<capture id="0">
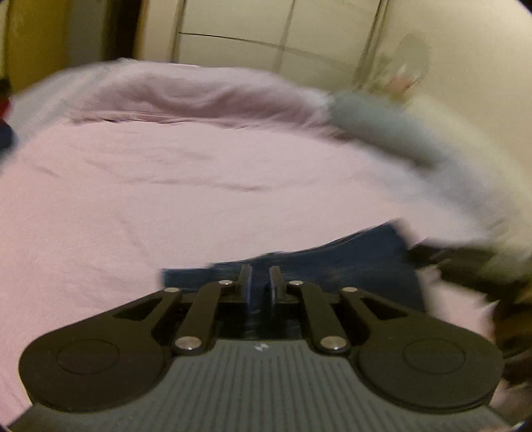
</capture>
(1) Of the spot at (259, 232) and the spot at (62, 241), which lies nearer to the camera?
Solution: The spot at (62, 241)
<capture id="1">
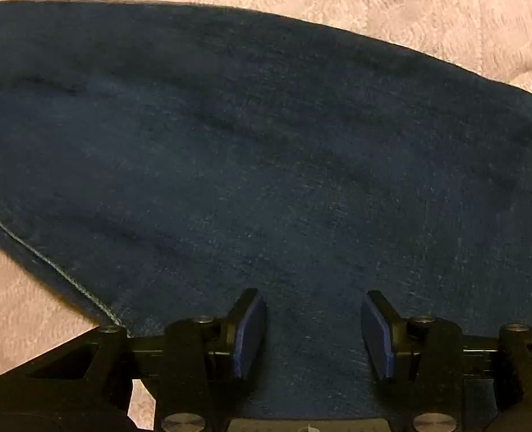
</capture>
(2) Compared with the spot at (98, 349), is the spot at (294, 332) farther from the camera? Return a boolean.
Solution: True
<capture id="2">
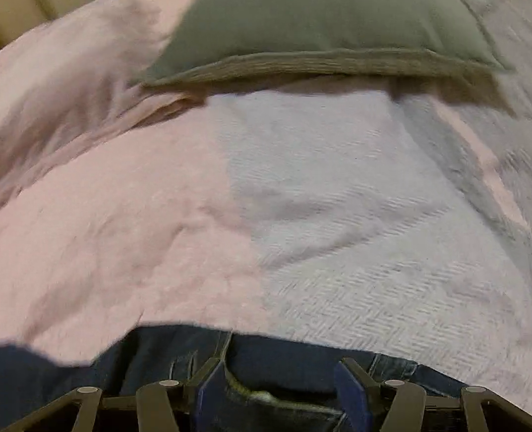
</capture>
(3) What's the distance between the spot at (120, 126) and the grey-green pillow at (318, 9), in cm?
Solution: 26.6 cm
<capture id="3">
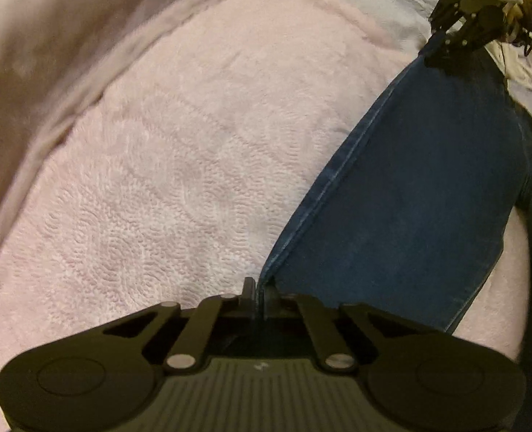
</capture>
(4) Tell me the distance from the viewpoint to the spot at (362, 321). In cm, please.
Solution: 8.0 cm
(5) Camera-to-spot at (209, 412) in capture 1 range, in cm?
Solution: 6.4 cm
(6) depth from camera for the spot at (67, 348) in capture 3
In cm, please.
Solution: 5.5 cm
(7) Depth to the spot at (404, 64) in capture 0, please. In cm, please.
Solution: 150.4 cm
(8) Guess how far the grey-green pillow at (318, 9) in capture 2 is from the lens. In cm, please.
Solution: 34.5 cm
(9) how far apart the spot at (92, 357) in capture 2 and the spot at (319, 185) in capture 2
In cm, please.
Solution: 24.3 cm
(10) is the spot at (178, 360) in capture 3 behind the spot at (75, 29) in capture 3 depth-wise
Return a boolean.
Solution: False
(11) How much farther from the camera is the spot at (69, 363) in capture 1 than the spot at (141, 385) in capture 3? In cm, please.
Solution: 3.0 cm
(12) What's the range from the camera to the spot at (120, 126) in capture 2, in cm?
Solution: 42.5 cm
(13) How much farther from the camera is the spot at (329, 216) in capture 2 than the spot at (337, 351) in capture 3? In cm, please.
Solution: 22.8 cm
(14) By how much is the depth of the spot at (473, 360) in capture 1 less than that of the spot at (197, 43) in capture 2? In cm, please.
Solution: 31.3 cm
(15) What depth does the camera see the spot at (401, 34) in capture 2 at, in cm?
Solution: 32.7 cm
